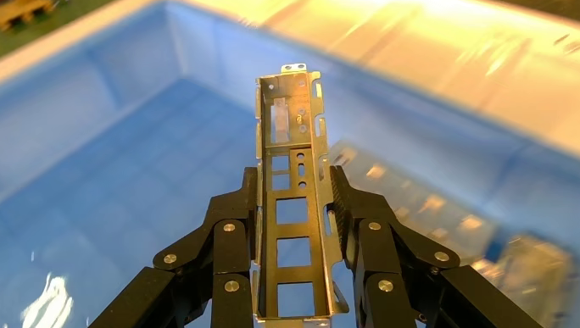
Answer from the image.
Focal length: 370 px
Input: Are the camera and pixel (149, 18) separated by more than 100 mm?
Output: Yes.
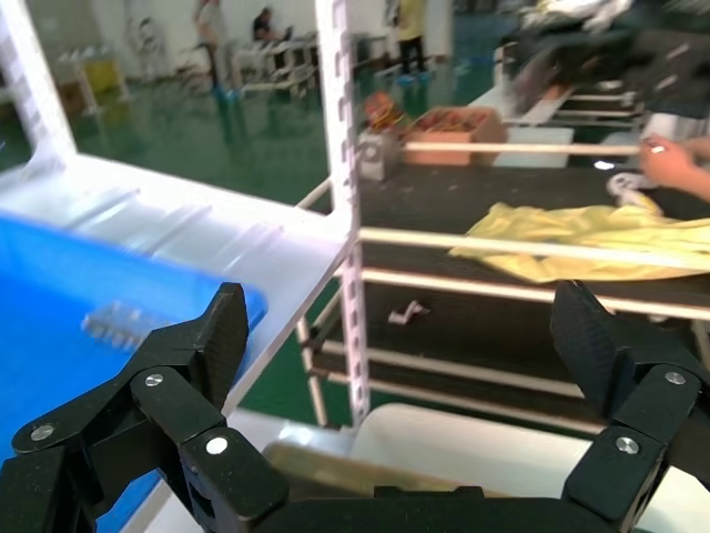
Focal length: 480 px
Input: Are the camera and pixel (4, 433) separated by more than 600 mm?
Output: No.
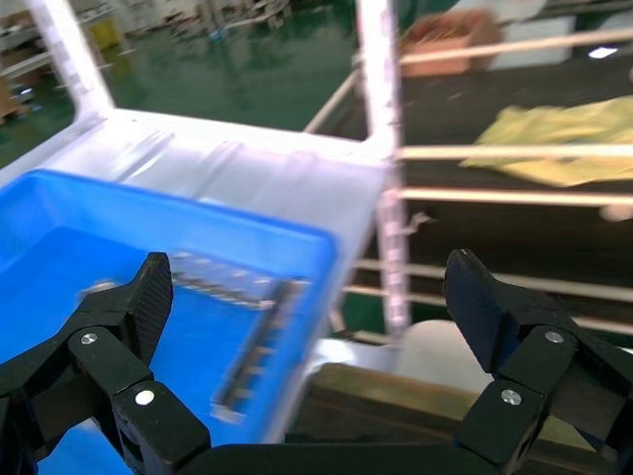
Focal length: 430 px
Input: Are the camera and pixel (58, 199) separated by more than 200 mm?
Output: Yes.
